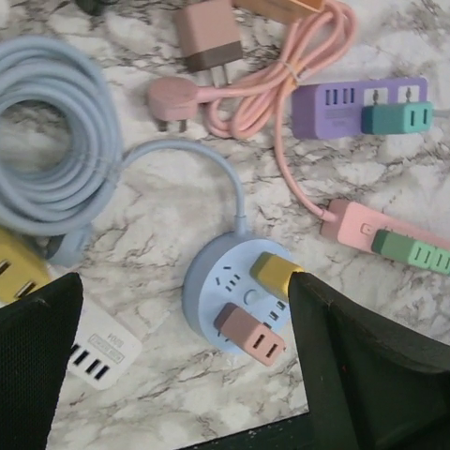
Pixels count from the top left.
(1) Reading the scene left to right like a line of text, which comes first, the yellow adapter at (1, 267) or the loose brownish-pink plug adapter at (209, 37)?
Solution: the yellow adapter
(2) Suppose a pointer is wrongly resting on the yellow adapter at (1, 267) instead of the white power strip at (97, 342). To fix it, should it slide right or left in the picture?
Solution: right
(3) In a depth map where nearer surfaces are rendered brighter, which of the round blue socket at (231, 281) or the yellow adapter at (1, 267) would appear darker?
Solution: the round blue socket
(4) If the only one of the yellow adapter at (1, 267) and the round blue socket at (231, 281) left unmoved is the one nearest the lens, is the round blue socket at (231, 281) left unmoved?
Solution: no
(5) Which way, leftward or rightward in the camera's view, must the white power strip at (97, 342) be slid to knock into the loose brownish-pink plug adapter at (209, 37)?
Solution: rightward
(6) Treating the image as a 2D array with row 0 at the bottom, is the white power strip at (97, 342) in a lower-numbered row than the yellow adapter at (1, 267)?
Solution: yes
